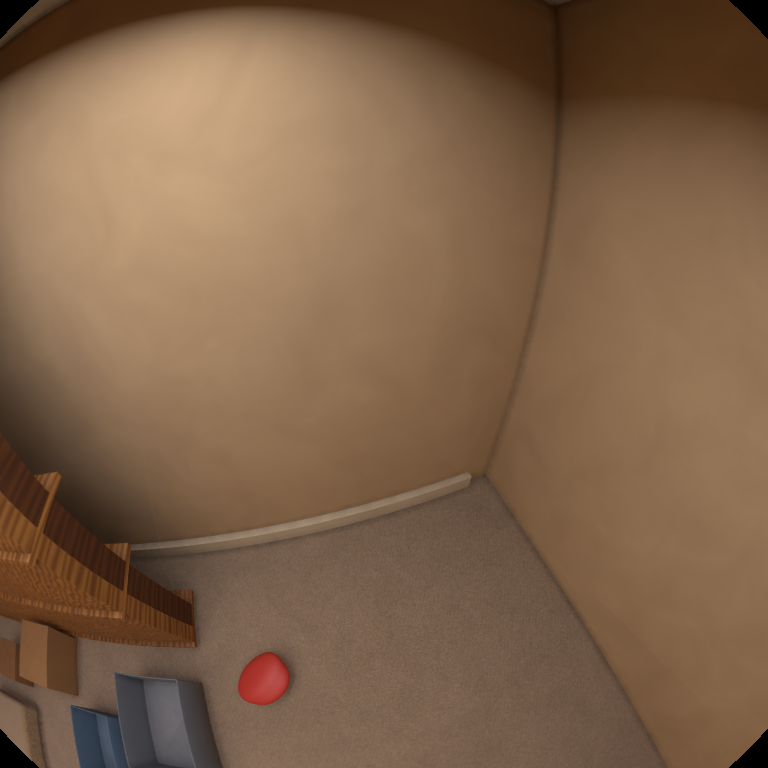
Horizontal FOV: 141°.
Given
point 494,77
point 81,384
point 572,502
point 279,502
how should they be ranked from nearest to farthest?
point 494,77 → point 81,384 → point 572,502 → point 279,502

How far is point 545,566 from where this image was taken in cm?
156.8

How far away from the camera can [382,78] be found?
2.128 ft

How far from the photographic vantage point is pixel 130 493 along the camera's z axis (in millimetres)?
1233

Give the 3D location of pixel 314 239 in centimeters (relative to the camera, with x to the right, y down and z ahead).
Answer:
(-22.7, -47.3, 92.6)

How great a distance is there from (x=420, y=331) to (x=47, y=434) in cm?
190.4

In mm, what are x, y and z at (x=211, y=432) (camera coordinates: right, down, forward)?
(-758, 213, 1213)

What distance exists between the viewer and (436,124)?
2.597 ft

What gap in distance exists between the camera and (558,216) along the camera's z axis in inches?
42.87

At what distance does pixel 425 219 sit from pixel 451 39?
0.748 meters

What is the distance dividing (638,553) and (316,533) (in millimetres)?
1846

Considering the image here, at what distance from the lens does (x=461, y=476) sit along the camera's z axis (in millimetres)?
2068

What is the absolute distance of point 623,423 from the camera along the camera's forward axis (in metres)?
1.009

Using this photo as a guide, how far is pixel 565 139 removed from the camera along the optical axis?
869 mm

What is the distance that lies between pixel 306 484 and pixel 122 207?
5.036 ft

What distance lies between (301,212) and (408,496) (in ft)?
5.697

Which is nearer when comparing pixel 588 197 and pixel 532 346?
pixel 588 197

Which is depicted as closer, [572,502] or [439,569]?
[572,502]

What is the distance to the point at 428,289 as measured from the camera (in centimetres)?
117.4

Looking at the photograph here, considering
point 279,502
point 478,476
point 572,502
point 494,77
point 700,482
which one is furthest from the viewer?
point 478,476

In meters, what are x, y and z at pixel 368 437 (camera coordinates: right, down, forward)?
(-0.078, 0.268, 1.544)

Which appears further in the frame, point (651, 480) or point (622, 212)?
point (651, 480)

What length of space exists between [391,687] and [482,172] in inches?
93.80
